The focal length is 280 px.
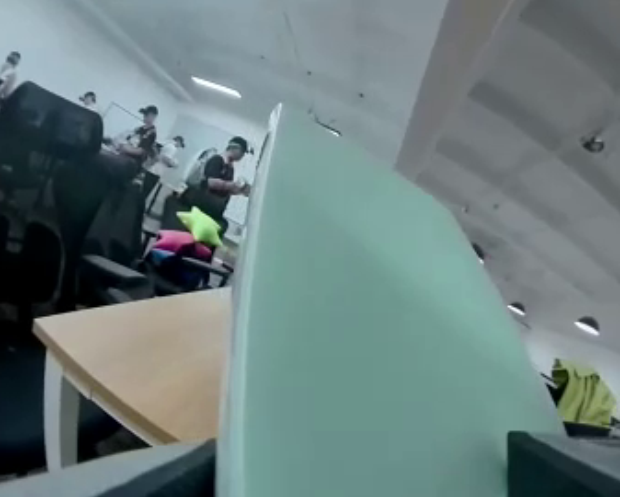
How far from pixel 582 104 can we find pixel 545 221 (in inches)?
102.45

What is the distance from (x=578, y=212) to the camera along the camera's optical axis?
10.189ft

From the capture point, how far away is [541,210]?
3.717 metres

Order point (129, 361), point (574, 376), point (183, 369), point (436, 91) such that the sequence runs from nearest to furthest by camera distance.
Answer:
1. point (129, 361)
2. point (183, 369)
3. point (574, 376)
4. point (436, 91)

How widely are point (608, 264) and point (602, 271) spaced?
0.318 m

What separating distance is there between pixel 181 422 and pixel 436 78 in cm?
172.0

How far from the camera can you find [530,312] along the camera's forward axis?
17.429 feet

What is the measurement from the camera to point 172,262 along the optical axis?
1667 mm

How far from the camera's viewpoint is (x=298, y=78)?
4865 mm

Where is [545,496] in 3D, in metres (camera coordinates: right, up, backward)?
(0.064, -0.069, -0.040)

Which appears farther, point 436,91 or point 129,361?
point 436,91

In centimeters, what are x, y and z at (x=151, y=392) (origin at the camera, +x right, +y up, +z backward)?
(-24.3, -19.9, -36.2)

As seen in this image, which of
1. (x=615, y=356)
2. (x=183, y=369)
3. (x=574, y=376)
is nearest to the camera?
(x=183, y=369)

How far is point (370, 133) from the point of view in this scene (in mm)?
5300

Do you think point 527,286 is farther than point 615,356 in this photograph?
Yes

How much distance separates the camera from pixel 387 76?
144.57 inches

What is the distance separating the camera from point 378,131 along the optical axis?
511.7 cm

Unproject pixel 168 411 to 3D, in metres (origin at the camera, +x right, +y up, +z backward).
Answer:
(-0.210, -0.216, -0.341)

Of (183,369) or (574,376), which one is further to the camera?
(574,376)

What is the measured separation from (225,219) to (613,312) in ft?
23.588

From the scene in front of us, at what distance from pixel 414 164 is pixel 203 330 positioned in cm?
249.4

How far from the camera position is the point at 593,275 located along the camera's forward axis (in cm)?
375.8

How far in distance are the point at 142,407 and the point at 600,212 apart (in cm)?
509.1
